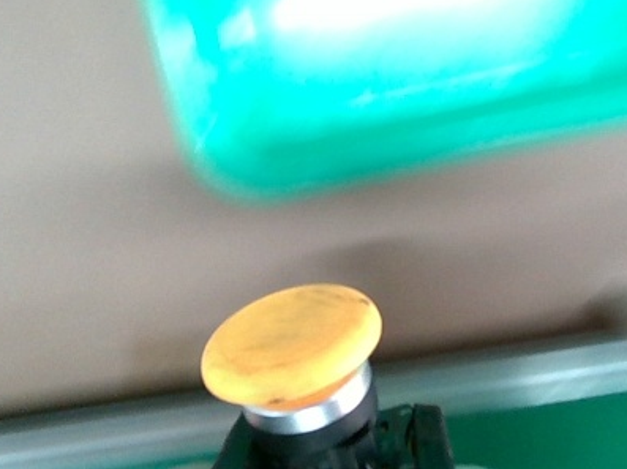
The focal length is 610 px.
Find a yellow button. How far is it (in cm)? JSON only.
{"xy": [292, 345], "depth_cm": 13.1}
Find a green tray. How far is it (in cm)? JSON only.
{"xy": [370, 5], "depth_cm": 23.3}
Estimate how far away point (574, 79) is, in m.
0.239
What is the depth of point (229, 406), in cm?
22.0
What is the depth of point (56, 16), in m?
0.236
